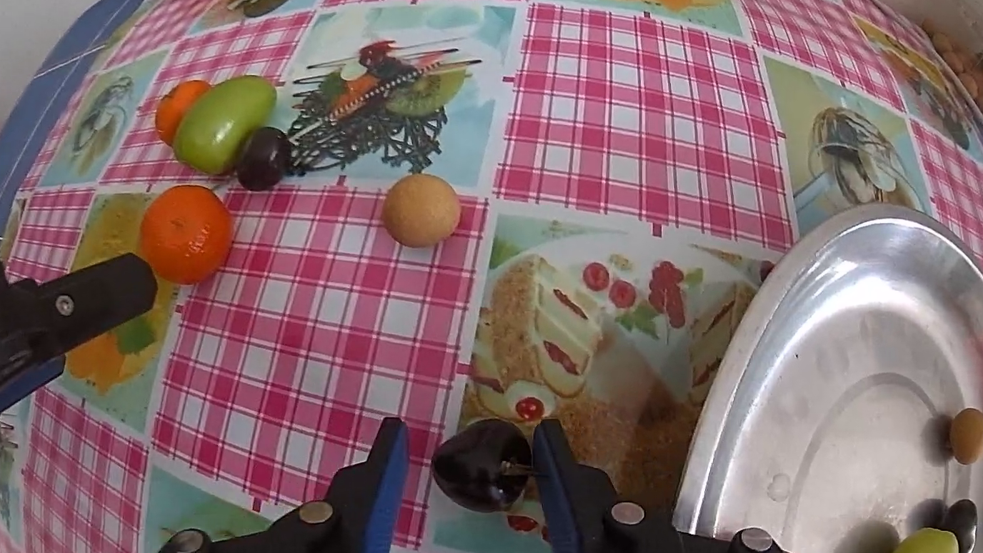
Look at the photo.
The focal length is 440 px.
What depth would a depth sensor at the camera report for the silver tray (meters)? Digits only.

0.124

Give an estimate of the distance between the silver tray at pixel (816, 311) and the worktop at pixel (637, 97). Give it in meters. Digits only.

0.115

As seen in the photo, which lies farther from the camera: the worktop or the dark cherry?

worktop

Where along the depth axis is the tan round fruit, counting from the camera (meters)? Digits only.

0.138

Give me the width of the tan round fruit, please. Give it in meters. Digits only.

0.026

